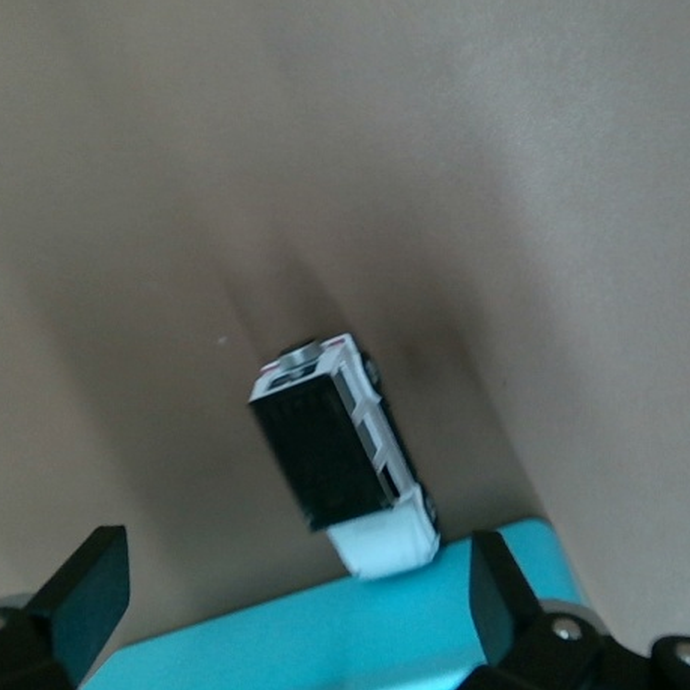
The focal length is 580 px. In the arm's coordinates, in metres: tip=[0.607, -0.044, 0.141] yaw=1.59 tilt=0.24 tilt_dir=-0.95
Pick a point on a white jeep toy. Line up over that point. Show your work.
White jeep toy: at (345, 454)
Where the gripper would land: (357, 419)
Error right in the picture ≈ -0.004 m
Error up in the picture ≈ -0.015 m
Picture right, in the arm's axes = (cos(yaw), sin(yaw)) = (cos(1.59), sin(1.59)) = (-0.019, 1.000)
Picture up, in the arm's axes = (-sin(yaw), cos(yaw)) = (-1.000, -0.019)
Move = error right * picture right + error up * picture up = -0.004 * (-0.019, 1.000) + (-0.015) * (-1.000, -0.019) = (0.015, -0.004) m
Target = tip + move = (0.607, -0.044) + (0.015, -0.004) = (0.622, -0.048) m
Distance to move = sqrt(0.015^2 + (-0.004)^2) = 0.016 m
Lined up before the move (within 0.02 m)? 0.016 < 0.02, so yes
